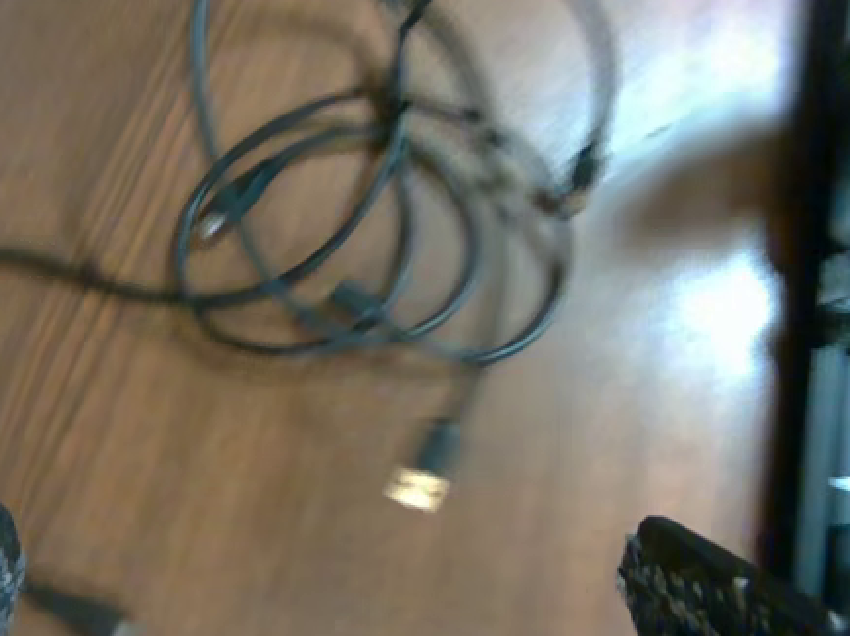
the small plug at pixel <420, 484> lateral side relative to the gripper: right
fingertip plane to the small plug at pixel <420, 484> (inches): 6.3
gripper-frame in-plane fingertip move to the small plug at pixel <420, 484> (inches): right: 1.5 / down: 4.9
